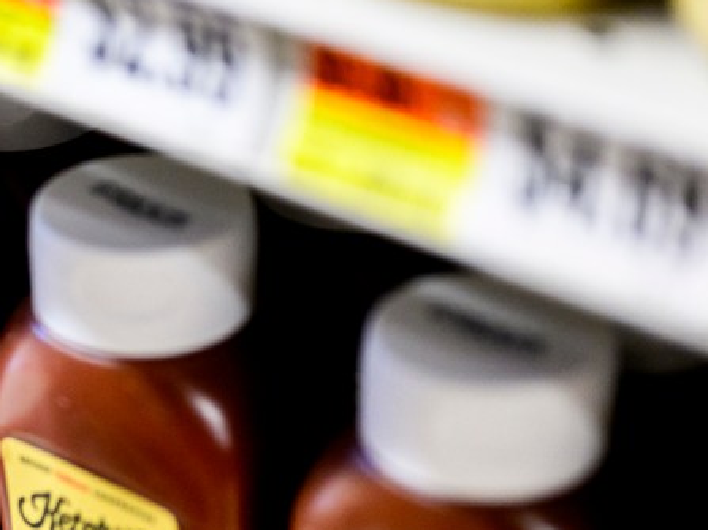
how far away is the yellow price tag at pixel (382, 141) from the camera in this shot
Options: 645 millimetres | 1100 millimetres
645 millimetres
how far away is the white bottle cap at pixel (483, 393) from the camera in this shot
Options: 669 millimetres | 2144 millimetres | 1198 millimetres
669 millimetres
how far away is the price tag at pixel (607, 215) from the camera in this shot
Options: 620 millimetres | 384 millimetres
620 millimetres
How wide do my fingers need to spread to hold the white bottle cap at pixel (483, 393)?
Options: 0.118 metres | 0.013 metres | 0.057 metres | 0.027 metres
0.057 metres
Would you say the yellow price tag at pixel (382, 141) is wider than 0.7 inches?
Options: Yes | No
Yes
